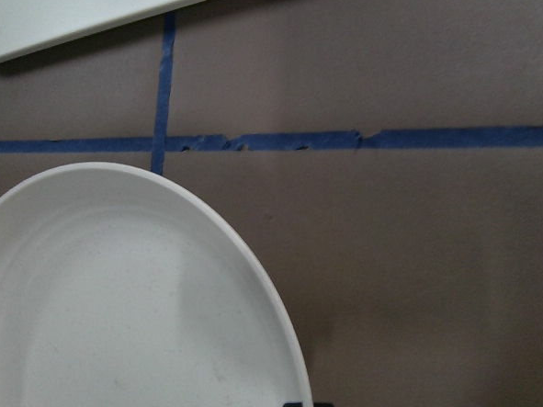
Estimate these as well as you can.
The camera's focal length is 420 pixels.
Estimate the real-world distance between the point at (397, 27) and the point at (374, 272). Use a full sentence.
The distance of the point at (397, 27) from the point at (374, 272) is about 0.124 m.
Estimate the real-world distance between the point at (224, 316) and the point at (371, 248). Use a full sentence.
The distance of the point at (224, 316) from the point at (371, 248) is about 0.078 m.
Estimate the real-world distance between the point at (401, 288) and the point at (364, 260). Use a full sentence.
The distance of the point at (401, 288) from the point at (364, 260) is about 0.022 m.
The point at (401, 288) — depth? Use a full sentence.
The estimated depth of the point at (401, 288) from the camera is 0.201 m.
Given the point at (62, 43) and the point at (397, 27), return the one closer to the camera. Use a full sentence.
Checking the point at (62, 43) against the point at (397, 27), the one with less depth is the point at (397, 27).
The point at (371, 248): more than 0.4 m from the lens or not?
no
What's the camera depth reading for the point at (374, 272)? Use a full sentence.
The point at (374, 272) has a depth from the camera of 0.207 m.
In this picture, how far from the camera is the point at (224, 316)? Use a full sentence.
As far as I can tell, the point at (224, 316) is 0.192 m from the camera.
